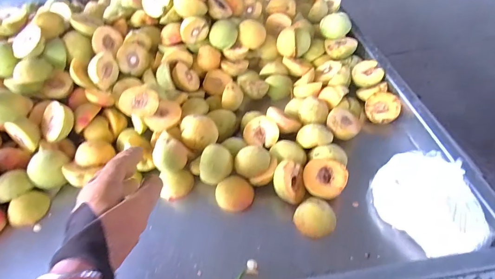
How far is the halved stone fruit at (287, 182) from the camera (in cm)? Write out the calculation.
Edges: (289, 160), (289, 203)
Actual size ≈ 6.5 cm
Size in the image = 203 - 160 = 43 px
Focal length ≈ 320 px
Distance from the camera = focal length * actual size / size in the image = 320 * 6.5 / 43 = 48.4 cm
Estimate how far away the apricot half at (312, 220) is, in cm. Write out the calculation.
Edges: (292, 218), (336, 218)
Actual size ≈ 6.0 cm
Size in the image = 336 - 292 = 44 px
Distance from the camera = focal length * actual size / size in the image = 320 * 6.0 / 44 = 43.6 cm
